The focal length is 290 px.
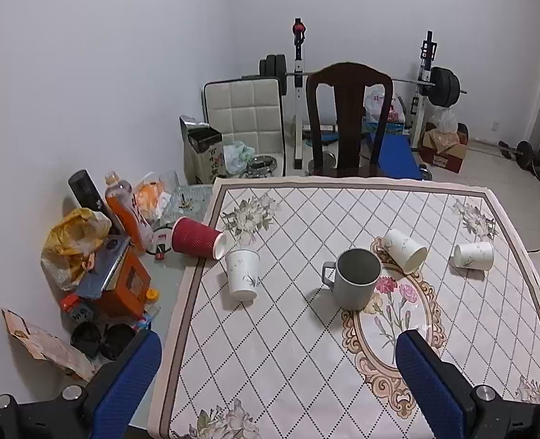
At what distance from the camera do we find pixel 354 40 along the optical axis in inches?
75.75

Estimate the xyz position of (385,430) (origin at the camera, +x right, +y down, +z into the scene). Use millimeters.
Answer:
(190, 341, 352)

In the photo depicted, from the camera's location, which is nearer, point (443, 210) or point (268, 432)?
point (268, 432)

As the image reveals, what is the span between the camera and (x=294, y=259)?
637 millimetres

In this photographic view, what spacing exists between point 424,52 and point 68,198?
7.691 feet

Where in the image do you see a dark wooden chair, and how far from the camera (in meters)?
(348, 116), 1.299 meters

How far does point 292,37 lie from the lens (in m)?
1.960

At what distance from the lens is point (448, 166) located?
2.074 metres

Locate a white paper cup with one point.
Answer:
(242,275)

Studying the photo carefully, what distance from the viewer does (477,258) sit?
52.7 centimetres

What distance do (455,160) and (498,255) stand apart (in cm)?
179.8

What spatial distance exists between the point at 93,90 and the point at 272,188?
58.4cm

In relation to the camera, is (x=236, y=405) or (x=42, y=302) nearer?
(x=236, y=405)

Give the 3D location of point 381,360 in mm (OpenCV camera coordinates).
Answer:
(201, 250, 448)

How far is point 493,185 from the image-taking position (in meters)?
1.936

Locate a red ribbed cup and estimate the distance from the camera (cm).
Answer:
[198,237], 61.9 cm

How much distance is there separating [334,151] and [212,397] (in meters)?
2.134

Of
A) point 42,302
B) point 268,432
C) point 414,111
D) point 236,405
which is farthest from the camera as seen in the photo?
point 414,111

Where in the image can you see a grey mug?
(353, 279)

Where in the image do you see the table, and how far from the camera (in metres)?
(303, 399), 0.414 metres

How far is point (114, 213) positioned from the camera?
1.982ft

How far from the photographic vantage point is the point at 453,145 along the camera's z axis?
1931mm
